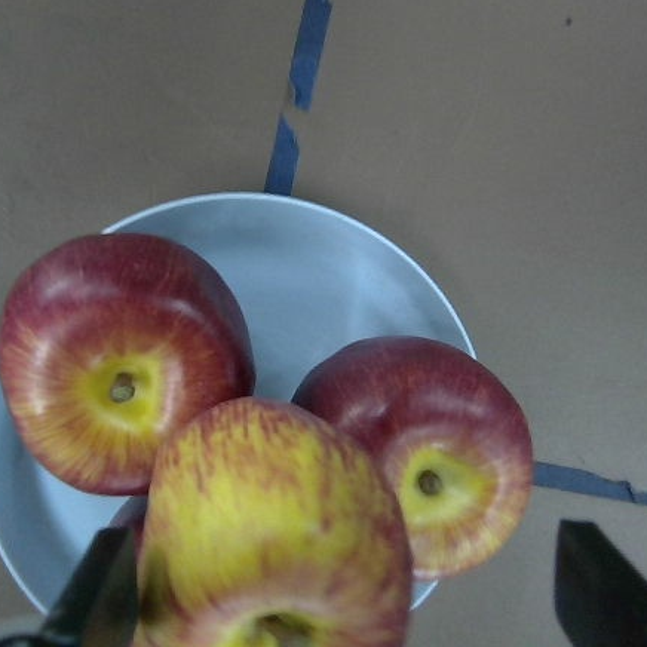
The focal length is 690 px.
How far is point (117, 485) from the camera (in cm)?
19.3
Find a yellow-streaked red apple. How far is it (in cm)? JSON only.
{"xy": [276, 546], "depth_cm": 13.9}
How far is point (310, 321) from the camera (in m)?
0.26
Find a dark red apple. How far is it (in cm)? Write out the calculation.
Location: (444, 428)
Endpoints: (362, 339), (504, 544)
Span in pixels = √((504 - 362)² + (544 - 339)²) = 249 px
Real span ≈ 7.6 cm
Depth = focal length × real span / span in pixels = 690 × 7.6 / 249 = 21.1 cm
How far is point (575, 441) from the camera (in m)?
0.28
